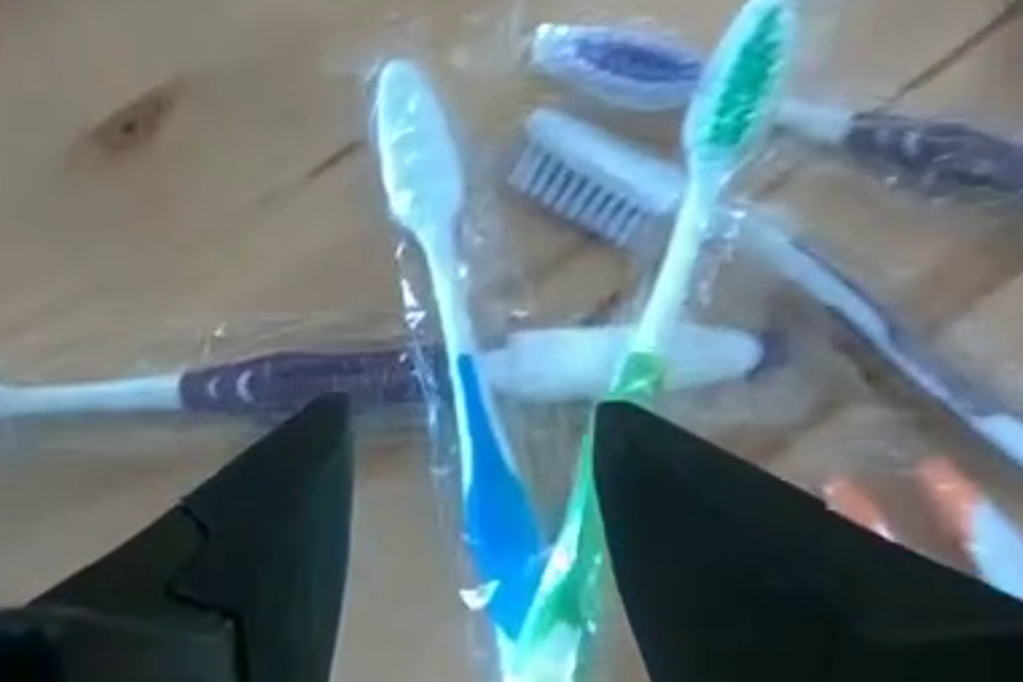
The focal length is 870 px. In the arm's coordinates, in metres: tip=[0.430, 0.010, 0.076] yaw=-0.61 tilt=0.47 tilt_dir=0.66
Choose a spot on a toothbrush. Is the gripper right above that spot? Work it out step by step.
Toothbrush: at (726, 124)
Going straight down, the gripper lands at: (399, 411)
Offset right in the picture ≈ 0.063 m
Offset up in the picture ≈ 0.056 m
Picture right, in the arm's axes = (cos(yaw), sin(yaw)) = (cos(-0.61), sin(-0.61)) = (0.820, -0.573)
Picture up, in the arm's axes = (-sin(yaw), cos(yaw)) = (0.573, 0.820)
Move = offset right × picture right + offset up × picture up = 0.063 × (0.820, -0.573) + 0.056 × (0.573, 0.820) = (0.084, 0.010) m
Goal = tip + move = (0.430, 0.010) + (0.084, 0.010) = (0.514, 0.020) m
Length of the move = √(0.084² + 0.010²) = 0.085 m
Lined up (within 0.02 m)? 0.085 ≥ 0.02, so no
